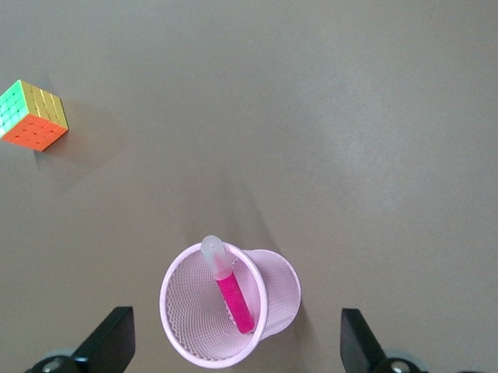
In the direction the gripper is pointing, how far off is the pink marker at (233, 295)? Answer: 0.115 metres
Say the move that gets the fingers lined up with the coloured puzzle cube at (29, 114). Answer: Left 0.279 metres; up 0.141 metres
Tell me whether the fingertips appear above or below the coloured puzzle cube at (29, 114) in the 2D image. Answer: Below
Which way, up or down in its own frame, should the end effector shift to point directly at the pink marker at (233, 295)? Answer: Down
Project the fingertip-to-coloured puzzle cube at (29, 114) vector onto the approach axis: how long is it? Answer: 0.285 metres
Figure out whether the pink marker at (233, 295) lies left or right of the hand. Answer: Left
